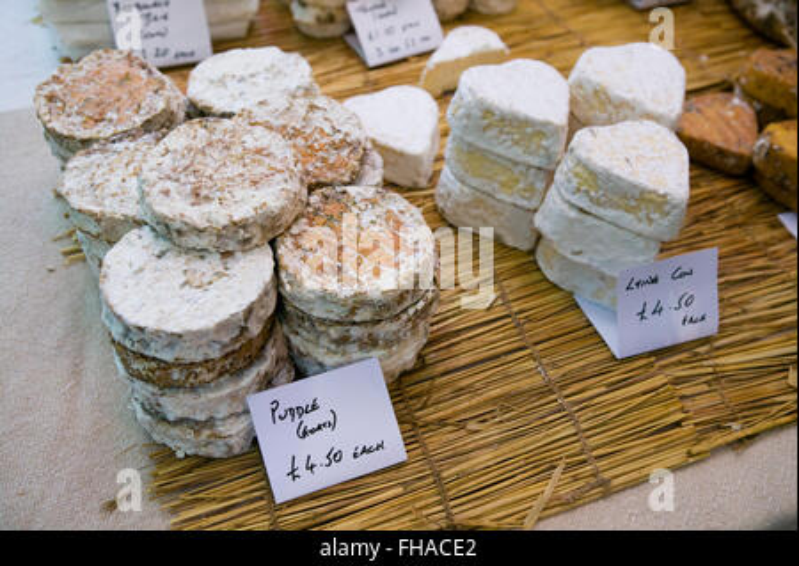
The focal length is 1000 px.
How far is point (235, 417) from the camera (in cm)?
50.2
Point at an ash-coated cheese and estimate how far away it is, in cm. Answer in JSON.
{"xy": [183, 297], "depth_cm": 45.9}
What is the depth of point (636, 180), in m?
0.526
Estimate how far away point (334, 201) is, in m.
0.518
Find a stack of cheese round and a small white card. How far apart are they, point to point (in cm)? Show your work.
Stack of cheese round: at (192, 338), depth ≈ 45.1 cm
Small white card: at (325, 430), depth ≈ 50.7 cm
Difference across the image ≈ 7.5 cm
Depth difference = 50.7 - 45.1 = 5.6 cm
Straight-line distance = sqrt(difference across the image^2 + depth difference^2) = sqrt(7.5^2 + 5.6^2) = 9.4 cm
